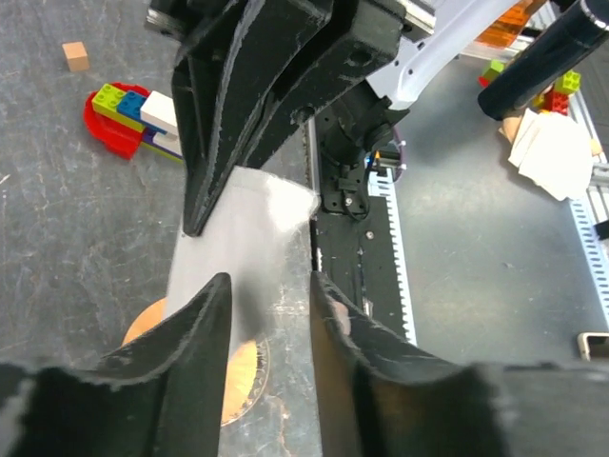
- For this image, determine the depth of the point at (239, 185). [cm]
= 16.3
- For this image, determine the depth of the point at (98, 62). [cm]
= 54.4
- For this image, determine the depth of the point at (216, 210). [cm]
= 17.9
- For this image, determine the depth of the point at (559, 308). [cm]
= 63.8
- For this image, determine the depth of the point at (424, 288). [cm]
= 57.6
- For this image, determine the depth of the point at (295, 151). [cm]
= 59.4
